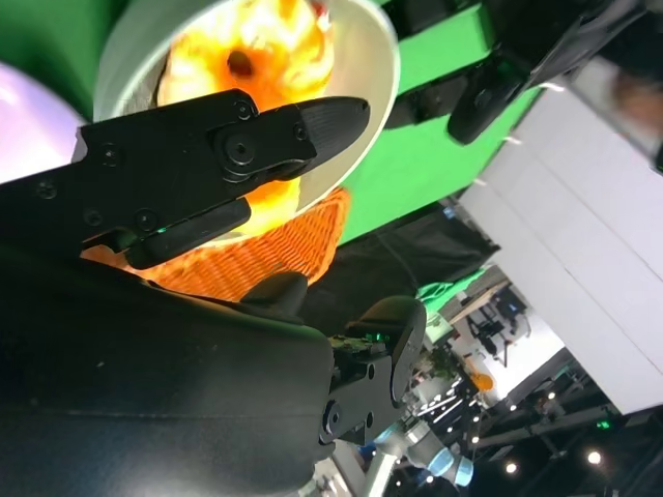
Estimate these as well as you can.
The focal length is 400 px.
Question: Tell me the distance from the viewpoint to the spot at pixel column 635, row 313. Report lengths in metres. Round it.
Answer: Approx. 2.09 metres.

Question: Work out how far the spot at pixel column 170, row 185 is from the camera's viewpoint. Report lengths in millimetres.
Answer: Approx. 74 millimetres.

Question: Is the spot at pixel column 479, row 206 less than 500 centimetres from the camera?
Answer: Yes.

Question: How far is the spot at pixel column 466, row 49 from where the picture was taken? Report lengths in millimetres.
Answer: Approx. 467 millimetres.

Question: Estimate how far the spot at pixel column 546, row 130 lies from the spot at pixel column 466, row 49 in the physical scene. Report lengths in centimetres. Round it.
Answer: Approx. 209 centimetres.

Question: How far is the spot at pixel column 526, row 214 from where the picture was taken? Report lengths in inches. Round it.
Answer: Approx. 97 inches.

